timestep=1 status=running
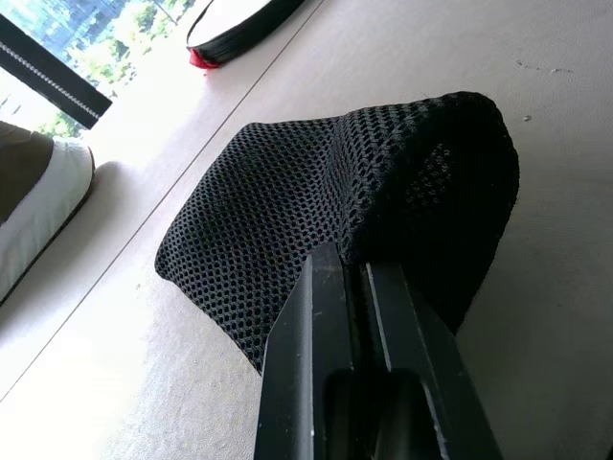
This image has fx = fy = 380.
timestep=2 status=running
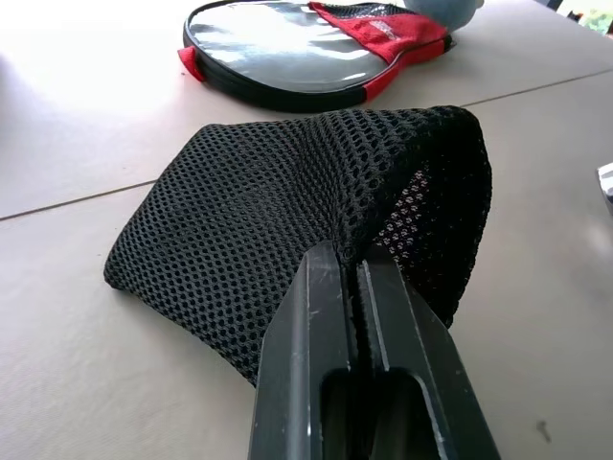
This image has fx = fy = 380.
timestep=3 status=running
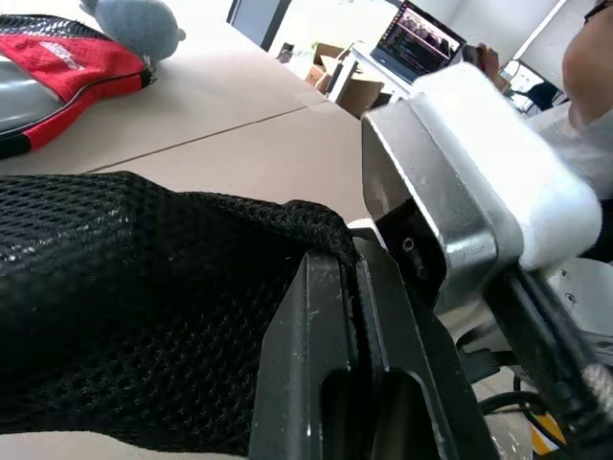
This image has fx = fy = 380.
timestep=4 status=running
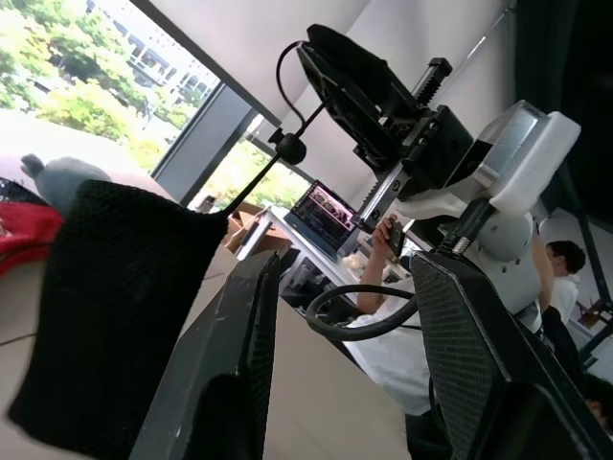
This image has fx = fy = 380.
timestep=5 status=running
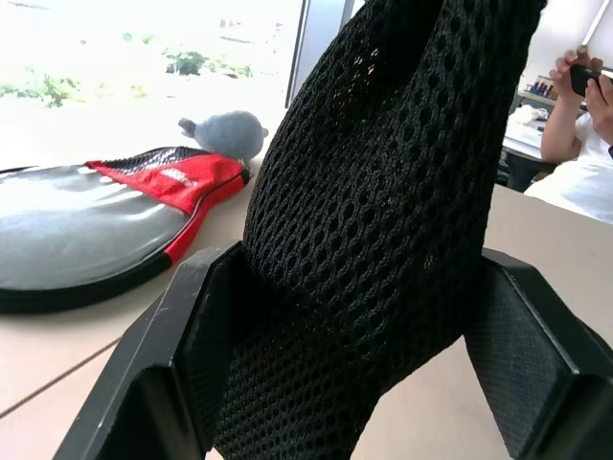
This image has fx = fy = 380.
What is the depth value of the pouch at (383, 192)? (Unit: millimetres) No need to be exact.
67mm.
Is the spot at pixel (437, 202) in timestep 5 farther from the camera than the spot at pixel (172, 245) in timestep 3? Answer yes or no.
No.
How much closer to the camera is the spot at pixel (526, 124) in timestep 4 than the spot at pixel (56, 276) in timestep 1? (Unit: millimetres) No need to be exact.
180mm.
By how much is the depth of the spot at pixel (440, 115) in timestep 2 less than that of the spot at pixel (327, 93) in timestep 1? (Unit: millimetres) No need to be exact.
128mm.
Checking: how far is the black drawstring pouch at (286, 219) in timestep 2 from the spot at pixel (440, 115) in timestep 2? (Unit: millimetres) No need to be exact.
65mm.
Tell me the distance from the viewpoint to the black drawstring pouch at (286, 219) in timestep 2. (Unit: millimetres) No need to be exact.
138mm.
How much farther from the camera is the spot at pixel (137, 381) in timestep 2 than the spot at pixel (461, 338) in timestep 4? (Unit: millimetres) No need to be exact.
83mm.
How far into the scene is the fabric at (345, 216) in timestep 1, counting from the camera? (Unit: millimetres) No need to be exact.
85mm.
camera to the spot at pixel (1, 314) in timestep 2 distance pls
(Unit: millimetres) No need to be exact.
164mm.
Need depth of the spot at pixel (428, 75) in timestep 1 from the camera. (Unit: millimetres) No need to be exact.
175mm.
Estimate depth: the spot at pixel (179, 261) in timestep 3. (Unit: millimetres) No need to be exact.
97mm.
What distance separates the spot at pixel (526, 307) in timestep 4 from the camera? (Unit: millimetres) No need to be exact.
251mm.
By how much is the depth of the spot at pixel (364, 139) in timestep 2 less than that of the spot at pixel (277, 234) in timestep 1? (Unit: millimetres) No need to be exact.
44mm.
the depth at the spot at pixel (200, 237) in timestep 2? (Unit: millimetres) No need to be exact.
154mm.
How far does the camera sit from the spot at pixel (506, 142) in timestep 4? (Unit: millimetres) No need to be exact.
153mm.
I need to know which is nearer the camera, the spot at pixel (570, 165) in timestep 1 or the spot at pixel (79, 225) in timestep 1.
The spot at pixel (570, 165) in timestep 1.
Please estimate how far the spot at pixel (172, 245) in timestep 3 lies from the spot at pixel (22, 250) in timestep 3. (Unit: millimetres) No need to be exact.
39mm.
